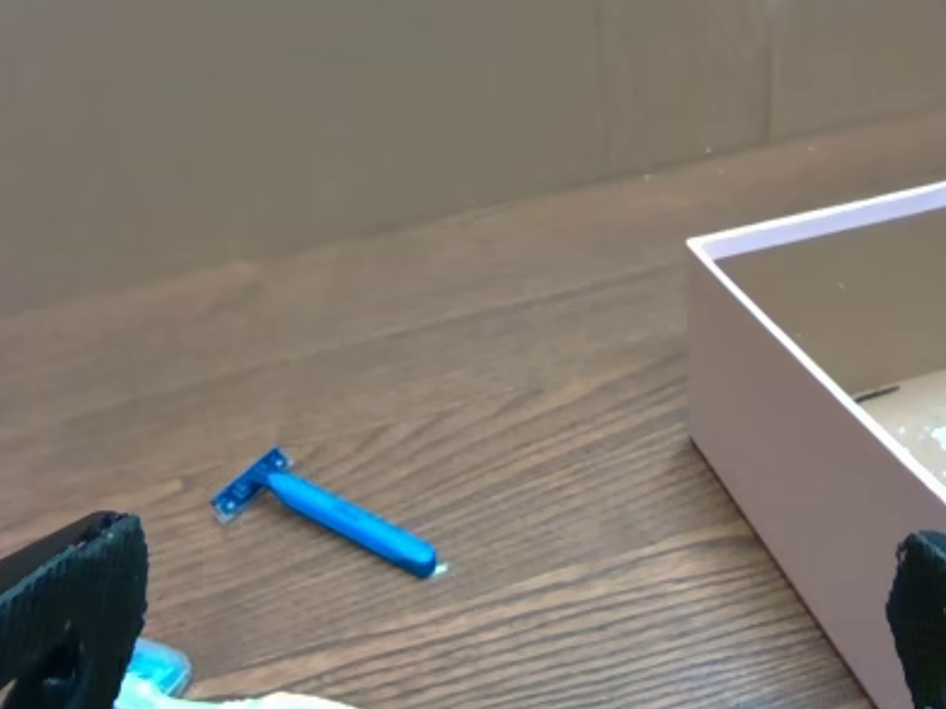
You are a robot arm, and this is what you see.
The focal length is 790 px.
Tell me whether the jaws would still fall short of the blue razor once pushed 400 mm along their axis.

no

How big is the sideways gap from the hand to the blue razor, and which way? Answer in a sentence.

The lateral shift required before the jaws line up with the blue razor is 83 mm to the left.

